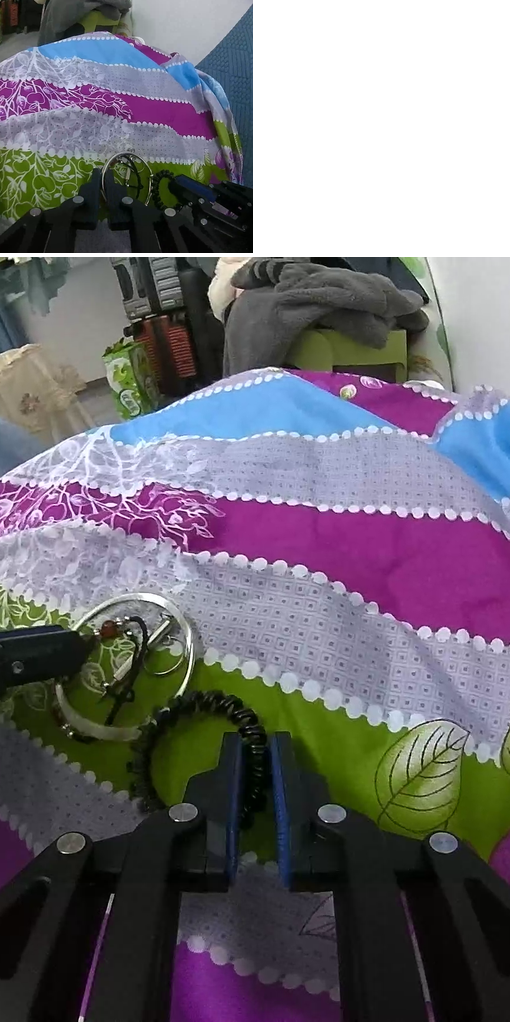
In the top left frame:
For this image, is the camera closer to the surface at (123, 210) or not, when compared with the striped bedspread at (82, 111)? yes
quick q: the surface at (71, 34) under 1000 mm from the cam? yes
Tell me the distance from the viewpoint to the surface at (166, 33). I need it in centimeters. 45.9 cm
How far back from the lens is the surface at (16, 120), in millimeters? 93 mm
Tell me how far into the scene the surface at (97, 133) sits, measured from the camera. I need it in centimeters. 14.5 cm
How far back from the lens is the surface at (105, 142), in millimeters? 149 mm
